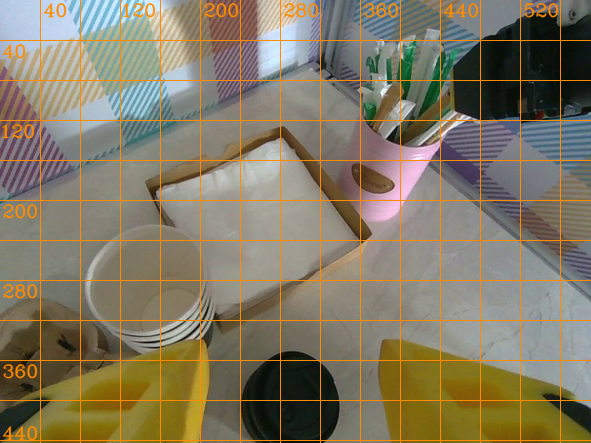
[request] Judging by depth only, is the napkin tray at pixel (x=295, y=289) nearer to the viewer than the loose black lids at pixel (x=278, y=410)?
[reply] nope
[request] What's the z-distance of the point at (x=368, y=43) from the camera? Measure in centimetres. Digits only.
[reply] 66.4
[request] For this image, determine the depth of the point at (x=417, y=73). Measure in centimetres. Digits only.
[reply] 42.4
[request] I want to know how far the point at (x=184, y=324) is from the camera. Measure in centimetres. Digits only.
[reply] 27.2
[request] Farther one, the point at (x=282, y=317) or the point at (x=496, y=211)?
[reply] point at (x=496, y=211)
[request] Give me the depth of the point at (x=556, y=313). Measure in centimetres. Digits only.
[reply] 47.4
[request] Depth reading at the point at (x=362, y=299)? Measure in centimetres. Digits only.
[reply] 46.3
